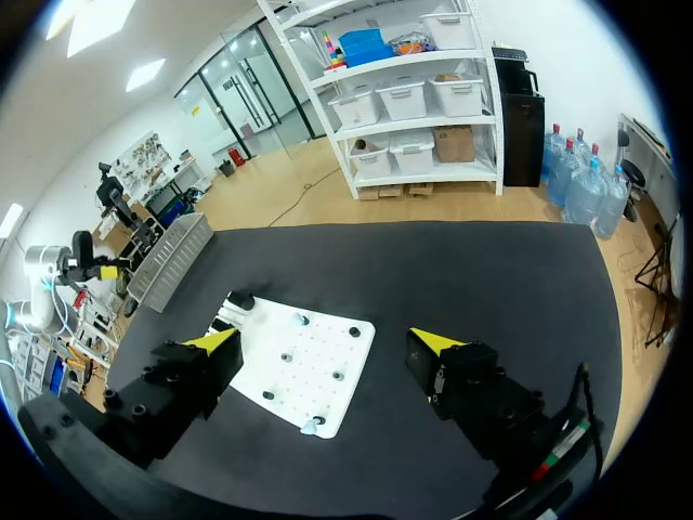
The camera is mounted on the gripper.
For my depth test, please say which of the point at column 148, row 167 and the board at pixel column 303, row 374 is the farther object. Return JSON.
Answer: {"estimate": "point at column 148, row 167"}
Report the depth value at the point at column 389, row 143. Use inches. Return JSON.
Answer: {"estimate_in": 57.4}
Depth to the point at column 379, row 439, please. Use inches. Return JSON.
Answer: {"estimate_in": 7.1}
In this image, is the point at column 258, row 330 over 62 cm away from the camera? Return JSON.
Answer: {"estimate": false}
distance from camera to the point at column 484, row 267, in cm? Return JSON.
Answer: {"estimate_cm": 26.7}
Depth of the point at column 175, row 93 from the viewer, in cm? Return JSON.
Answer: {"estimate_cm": 301.0}
